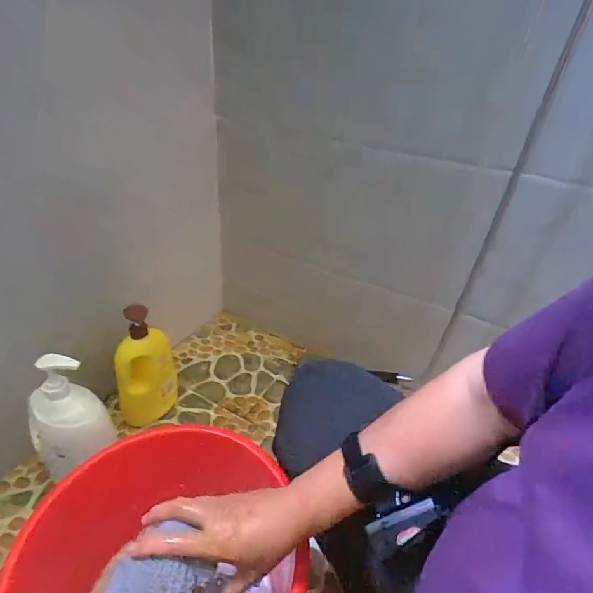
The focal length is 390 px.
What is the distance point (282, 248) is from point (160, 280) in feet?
1.174

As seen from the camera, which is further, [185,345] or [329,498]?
[185,345]

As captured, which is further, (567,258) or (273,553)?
(567,258)

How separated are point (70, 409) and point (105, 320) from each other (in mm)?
515

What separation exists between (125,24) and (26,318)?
0.787 metres

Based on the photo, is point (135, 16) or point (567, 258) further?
point (567, 258)

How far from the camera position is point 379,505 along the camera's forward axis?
0.355 m

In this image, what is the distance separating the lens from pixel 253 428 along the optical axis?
0.904 m

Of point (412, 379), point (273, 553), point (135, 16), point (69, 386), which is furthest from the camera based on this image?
point (412, 379)

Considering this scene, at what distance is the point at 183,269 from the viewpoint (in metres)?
1.093

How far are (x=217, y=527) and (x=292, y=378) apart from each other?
2.333 ft

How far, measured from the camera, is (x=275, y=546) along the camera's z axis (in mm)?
362

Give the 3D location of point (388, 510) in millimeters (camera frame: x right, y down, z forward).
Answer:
(84, 195, 352)

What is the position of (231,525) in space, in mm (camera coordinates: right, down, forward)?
(-62, 218, 368)

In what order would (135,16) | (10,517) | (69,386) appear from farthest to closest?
1. (10,517)
2. (69,386)
3. (135,16)

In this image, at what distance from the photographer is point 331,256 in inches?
42.23

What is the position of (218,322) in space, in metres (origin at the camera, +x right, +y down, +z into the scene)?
(-0.253, 0.086, 1.255)

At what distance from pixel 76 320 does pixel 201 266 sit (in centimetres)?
36.2

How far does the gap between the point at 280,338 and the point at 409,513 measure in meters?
0.894

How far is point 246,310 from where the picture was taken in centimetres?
126.4

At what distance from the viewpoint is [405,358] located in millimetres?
948

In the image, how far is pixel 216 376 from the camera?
1064mm

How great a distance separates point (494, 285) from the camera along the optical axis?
2.438ft
